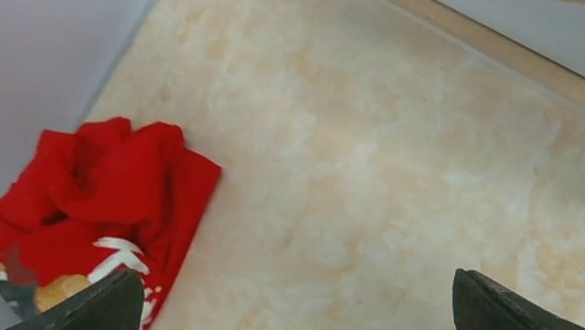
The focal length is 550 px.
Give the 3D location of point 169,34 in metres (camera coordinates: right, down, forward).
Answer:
(-0.129, -0.136, 0.592)

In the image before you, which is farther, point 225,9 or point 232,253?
point 225,9

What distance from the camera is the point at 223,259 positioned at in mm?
487

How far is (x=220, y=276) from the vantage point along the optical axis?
1.587 ft

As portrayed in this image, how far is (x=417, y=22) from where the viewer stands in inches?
17.29

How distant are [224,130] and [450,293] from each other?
25.7cm

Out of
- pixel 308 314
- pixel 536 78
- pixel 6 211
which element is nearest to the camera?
pixel 536 78

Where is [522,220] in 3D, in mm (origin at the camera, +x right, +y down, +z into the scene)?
(153, 37, 362)

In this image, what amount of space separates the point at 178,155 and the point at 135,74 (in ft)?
0.491

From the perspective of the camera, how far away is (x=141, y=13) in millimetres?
625

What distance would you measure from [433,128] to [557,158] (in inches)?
3.52

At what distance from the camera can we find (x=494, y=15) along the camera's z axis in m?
0.407

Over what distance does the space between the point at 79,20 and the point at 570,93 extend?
49.0cm

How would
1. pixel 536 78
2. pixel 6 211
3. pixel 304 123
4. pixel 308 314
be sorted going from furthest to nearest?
pixel 6 211, pixel 304 123, pixel 308 314, pixel 536 78

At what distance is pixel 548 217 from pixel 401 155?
0.115 m

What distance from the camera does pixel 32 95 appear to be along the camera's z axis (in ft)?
2.022

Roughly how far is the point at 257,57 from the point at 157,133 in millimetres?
116

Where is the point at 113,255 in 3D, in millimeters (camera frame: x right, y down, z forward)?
(-150, 77, 456)

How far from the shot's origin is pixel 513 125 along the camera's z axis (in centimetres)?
38.1

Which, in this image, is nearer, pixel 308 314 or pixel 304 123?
pixel 308 314

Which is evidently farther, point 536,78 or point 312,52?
point 312,52

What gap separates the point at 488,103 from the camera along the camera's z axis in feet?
1.291

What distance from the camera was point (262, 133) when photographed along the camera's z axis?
49.6 centimetres
